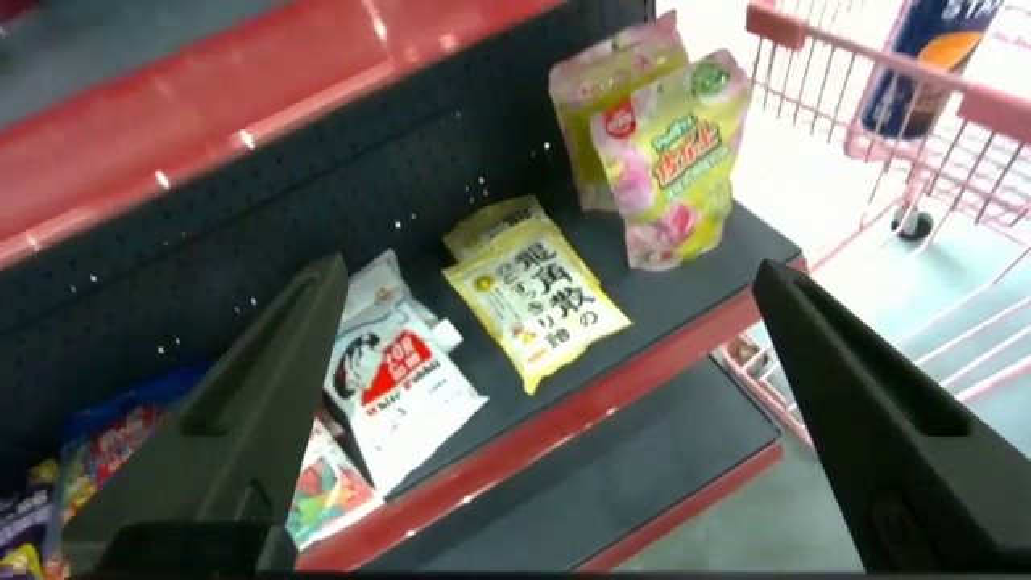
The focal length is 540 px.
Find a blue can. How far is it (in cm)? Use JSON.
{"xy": [925, 47], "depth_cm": 46.8}
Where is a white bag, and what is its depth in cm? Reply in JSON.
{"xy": [395, 371], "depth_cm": 55.0}
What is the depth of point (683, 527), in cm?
91.6
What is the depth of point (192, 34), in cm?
19.8
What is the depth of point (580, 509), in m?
0.848
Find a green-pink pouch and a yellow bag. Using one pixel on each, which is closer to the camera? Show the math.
Green-pink pouch: pixel (661, 131), depth: about 51.1 cm
Yellow bag: pixel (540, 306), depth: about 57.8 cm
Depths: 51.1 < 57.8
Closer to the camera: green-pink pouch
